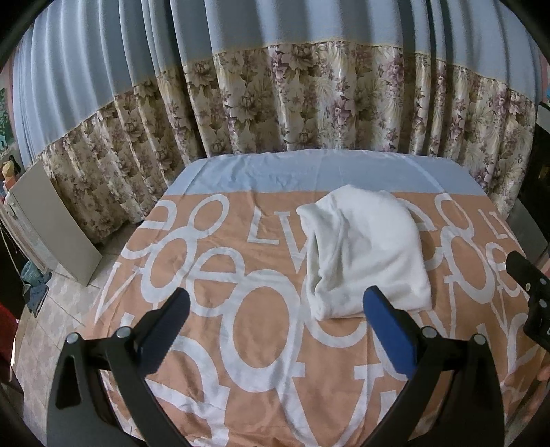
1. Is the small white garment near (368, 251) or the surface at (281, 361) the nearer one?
The surface at (281, 361).
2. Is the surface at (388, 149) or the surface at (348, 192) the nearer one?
The surface at (348, 192).
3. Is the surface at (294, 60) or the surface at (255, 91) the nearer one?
The surface at (294, 60).
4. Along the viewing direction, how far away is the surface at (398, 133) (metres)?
0.675 m.
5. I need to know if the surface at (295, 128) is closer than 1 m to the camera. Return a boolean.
True
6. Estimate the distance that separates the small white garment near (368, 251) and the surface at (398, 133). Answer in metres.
0.660 m.
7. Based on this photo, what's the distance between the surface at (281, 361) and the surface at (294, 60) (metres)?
0.871 m.
